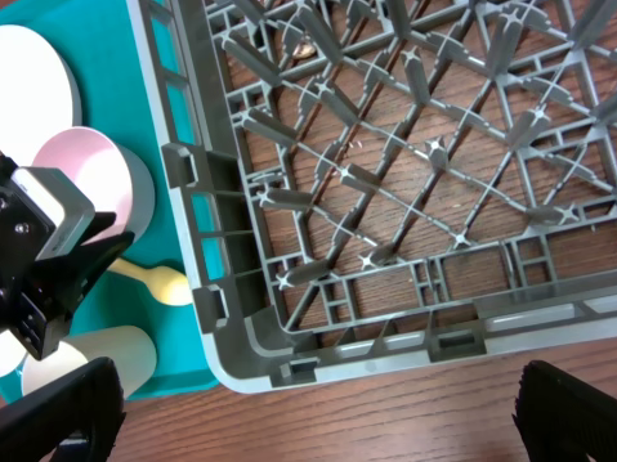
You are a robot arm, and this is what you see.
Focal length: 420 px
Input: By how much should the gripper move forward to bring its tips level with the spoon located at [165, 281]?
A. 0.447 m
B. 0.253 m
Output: B.
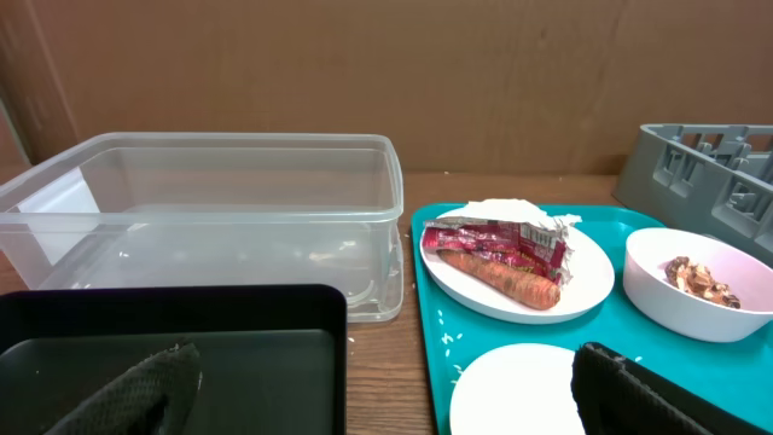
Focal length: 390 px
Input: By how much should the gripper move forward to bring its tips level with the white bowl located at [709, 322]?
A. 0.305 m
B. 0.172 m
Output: B.
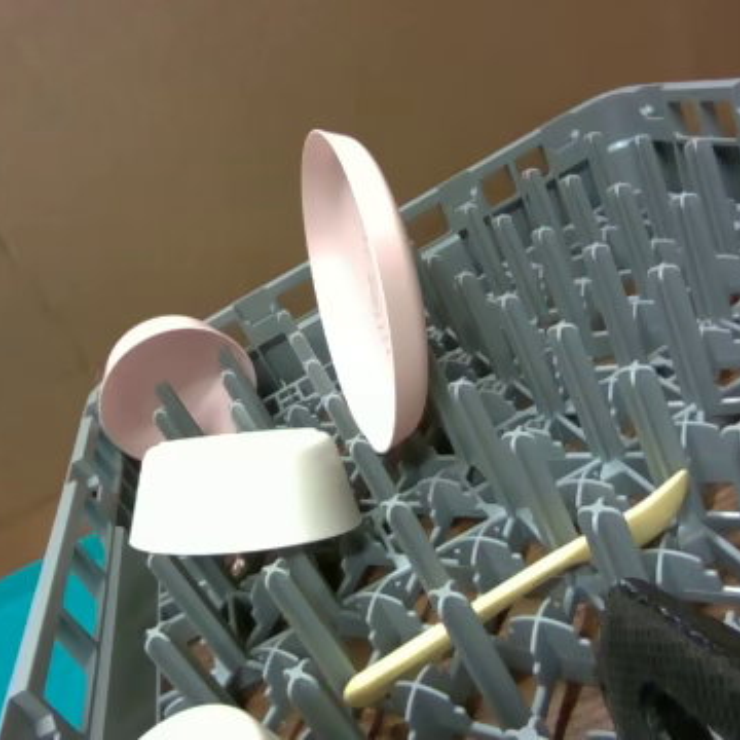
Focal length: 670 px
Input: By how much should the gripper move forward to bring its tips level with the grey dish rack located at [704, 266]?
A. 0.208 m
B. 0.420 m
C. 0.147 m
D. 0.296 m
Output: D.
